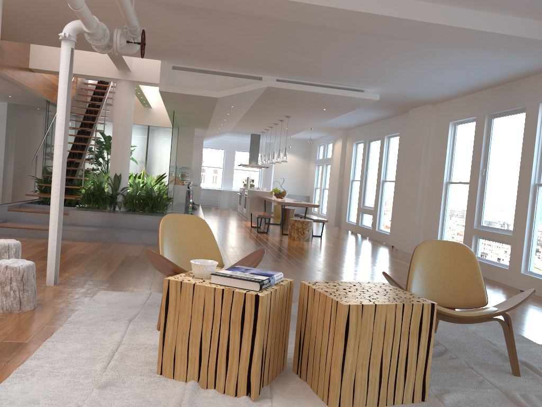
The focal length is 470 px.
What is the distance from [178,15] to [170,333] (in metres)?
3.64

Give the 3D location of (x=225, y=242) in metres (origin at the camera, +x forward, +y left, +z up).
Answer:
(7.83, 0.76, -0.66)

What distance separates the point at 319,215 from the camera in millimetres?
15163

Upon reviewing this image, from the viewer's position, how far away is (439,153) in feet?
26.6

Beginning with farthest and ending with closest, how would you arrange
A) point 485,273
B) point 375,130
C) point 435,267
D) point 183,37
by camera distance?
point 375,130 > point 485,273 > point 183,37 > point 435,267

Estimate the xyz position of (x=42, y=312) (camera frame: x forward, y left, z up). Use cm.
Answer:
(332, 162, -77)

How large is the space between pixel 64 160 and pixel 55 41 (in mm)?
3050

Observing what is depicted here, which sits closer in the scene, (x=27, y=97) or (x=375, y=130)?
(x=27, y=97)

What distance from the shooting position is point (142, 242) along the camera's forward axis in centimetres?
691

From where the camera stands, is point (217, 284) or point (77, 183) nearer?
point (217, 284)

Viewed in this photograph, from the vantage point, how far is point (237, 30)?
5202 millimetres

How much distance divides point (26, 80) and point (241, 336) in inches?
277

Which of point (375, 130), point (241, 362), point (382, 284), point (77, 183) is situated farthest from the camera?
point (375, 130)

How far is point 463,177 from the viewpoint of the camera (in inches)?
297

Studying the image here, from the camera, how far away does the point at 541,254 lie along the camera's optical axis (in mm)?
5696

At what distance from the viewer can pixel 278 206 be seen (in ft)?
47.2

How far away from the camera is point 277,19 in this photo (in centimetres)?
474

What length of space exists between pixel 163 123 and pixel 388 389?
10.9 meters

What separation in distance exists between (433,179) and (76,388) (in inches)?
284

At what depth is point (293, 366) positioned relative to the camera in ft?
8.72

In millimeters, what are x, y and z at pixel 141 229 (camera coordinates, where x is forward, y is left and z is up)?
(7447, 2062, -407)

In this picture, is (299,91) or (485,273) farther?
(299,91)

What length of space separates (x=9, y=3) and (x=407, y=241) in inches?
279
